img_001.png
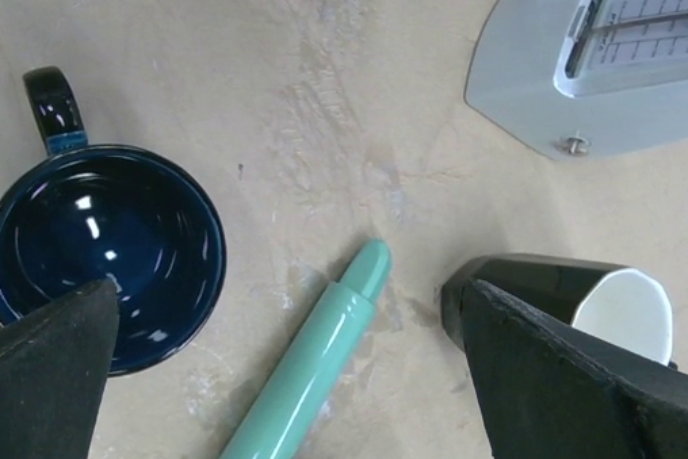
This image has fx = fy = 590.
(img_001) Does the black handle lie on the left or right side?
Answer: left
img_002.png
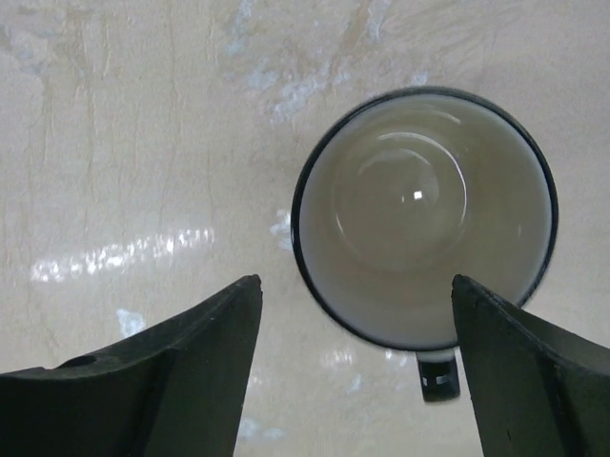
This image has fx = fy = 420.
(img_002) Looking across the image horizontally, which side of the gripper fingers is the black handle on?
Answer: right
